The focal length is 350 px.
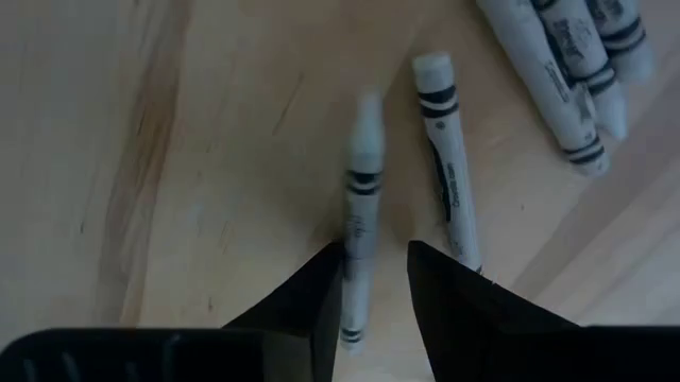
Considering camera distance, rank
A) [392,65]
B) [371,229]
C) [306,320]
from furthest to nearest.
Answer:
[371,229]
[392,65]
[306,320]

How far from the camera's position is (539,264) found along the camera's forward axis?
0.398 feet

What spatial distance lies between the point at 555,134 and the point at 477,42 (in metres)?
0.033

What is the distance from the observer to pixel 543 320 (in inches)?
2.33

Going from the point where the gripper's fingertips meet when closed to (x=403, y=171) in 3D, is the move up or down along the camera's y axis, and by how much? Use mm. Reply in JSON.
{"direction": "up", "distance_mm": 24}

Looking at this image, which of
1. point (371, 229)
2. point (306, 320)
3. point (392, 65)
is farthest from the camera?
point (371, 229)

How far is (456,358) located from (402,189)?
0.046 meters

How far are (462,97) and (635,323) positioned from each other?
0.453 feet

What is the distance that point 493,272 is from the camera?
0.397 ft

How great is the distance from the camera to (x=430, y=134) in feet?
0.285

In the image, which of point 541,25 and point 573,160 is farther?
point 573,160

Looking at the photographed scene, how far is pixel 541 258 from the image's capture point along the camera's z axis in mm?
120

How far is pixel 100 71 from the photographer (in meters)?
0.075

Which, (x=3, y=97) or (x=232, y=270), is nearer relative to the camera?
(x=3, y=97)

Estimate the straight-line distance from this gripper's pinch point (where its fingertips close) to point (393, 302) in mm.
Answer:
26

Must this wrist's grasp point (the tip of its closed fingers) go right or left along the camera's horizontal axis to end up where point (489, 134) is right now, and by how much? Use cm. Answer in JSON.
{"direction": "right", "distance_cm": 2.9}

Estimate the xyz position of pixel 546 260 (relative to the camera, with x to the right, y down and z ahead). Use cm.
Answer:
(7.1, 2.4, 12.0)

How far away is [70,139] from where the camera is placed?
0.269 ft

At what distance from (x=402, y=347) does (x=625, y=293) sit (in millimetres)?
90

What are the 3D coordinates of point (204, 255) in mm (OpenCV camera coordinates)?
(-42, 19, 104)

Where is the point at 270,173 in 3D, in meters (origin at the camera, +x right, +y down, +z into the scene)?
(-0.020, -0.005, 0.092)

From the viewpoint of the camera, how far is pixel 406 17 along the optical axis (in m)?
0.076

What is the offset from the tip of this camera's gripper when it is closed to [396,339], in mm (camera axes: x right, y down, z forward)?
(10, 39, 26)

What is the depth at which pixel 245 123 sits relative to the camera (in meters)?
0.084

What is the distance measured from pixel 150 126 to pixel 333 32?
0.049 m

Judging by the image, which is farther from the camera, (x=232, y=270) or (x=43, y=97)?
(x=232, y=270)

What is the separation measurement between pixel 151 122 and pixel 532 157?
0.101 m
